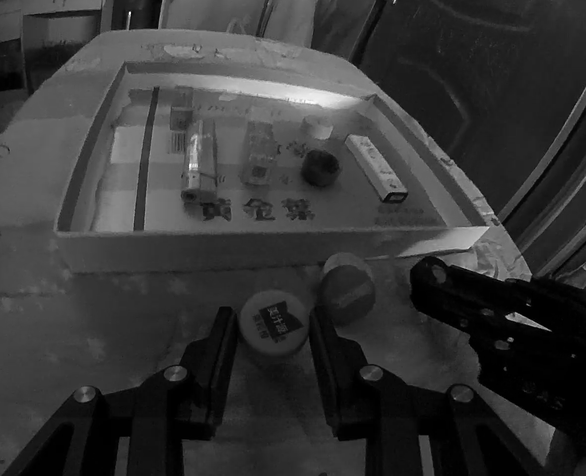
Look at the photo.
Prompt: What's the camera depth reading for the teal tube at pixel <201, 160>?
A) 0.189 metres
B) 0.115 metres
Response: A)

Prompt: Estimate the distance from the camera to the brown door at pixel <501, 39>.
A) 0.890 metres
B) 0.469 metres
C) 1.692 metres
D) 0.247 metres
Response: B)

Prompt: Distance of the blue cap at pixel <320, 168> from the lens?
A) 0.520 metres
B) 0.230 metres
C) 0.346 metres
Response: B)

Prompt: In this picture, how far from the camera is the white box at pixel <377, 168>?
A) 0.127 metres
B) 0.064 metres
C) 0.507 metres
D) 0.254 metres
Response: D)

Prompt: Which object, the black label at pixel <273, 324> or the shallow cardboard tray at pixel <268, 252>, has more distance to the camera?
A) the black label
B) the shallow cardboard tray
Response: B)

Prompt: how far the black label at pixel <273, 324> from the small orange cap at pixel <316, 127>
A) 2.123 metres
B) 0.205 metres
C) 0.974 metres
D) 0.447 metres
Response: B)

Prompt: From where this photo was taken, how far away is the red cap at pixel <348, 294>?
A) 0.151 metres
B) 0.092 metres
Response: A)

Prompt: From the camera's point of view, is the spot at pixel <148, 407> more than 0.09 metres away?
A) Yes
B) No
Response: B)

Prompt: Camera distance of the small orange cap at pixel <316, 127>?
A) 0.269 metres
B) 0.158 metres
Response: A)

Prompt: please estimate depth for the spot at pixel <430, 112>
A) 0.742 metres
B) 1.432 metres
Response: A)

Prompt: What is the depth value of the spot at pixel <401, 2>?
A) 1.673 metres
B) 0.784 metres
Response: B)

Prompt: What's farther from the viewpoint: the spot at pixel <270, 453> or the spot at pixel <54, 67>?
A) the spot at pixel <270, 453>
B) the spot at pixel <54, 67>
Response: B)

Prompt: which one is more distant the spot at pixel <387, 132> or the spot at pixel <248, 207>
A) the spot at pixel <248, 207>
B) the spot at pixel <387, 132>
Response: B)

